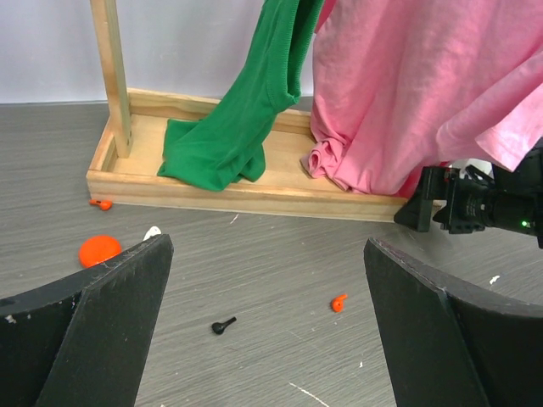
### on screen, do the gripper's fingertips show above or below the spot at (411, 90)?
below

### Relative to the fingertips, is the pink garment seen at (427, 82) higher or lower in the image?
higher

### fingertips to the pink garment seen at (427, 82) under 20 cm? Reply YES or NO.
NO

